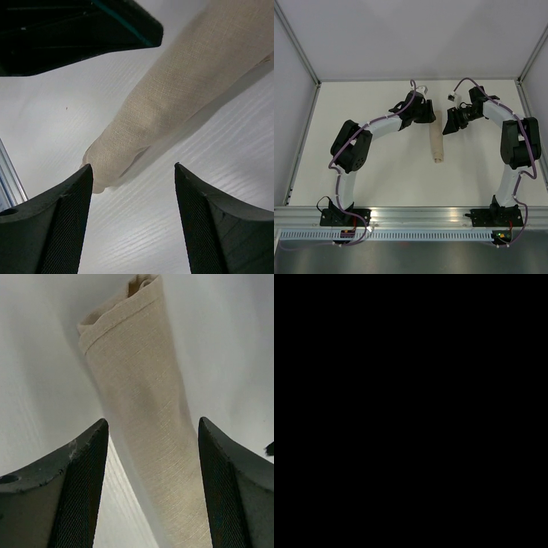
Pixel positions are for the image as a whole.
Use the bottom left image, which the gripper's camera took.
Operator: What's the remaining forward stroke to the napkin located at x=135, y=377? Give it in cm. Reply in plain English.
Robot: Approximately 4.1 centimetres.
